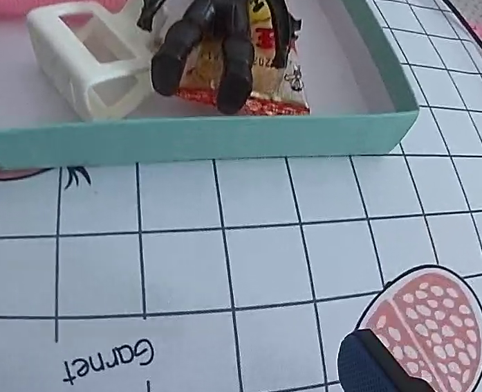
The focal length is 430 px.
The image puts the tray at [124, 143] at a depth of 13.8 cm.
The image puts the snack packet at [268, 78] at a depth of 15.9 cm.
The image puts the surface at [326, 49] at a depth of 20.1 cm.
